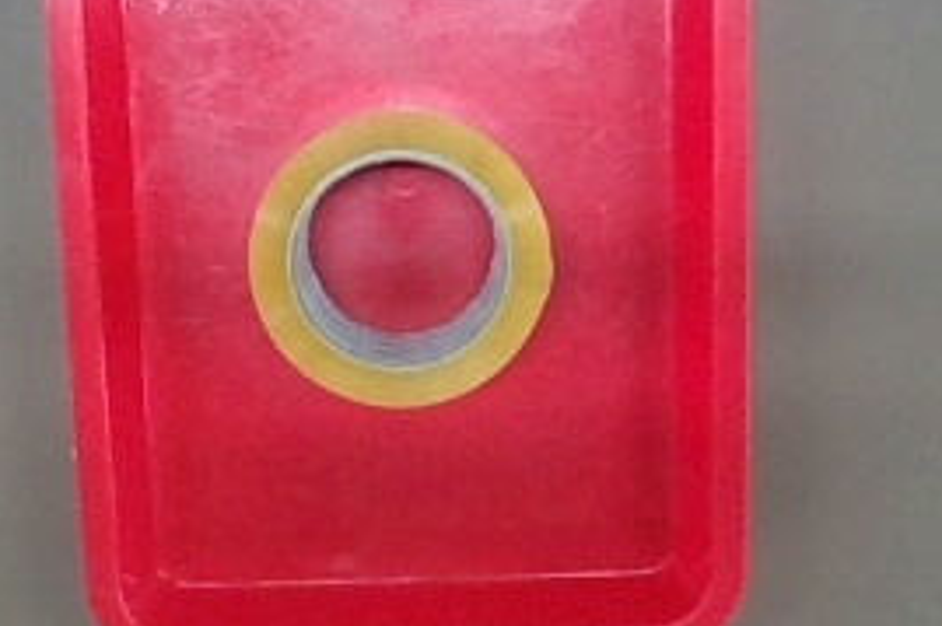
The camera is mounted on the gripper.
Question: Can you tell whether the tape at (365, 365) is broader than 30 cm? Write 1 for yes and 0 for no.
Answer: 0

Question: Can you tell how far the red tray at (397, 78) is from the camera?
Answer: 54.1 cm

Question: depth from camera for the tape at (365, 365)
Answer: 50.6 cm

